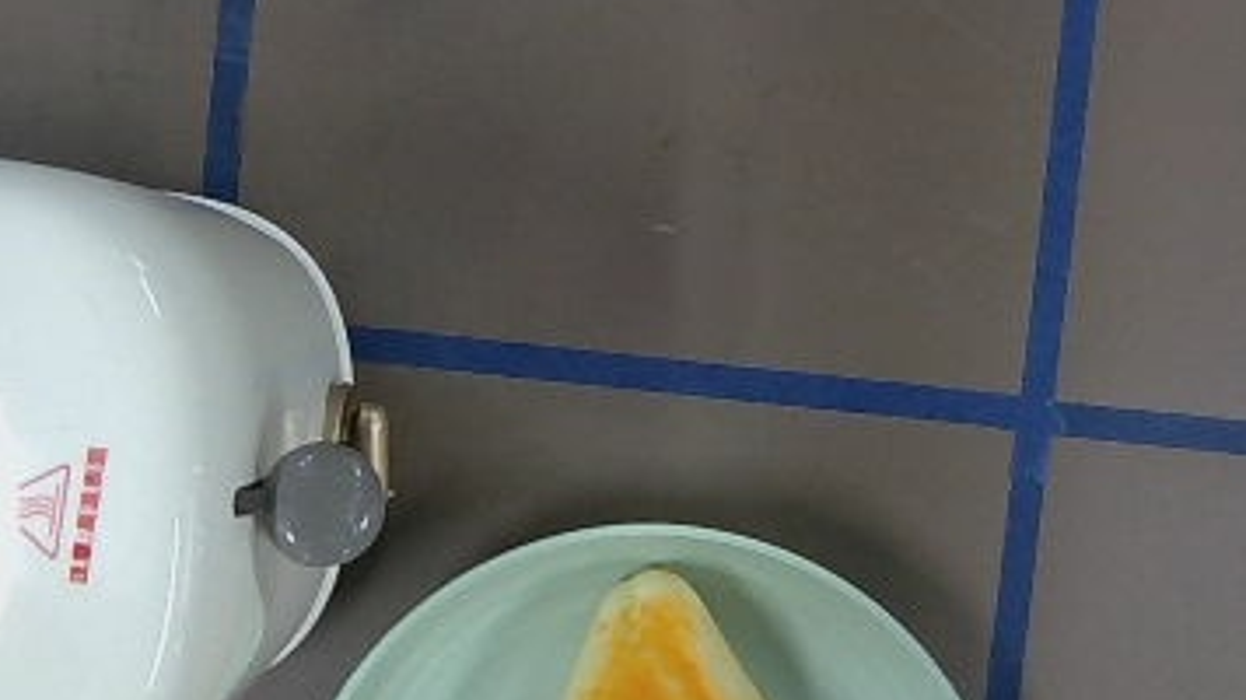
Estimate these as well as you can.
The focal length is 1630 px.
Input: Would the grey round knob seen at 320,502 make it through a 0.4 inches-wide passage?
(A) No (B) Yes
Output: A
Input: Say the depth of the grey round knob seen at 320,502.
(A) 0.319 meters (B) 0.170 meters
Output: A
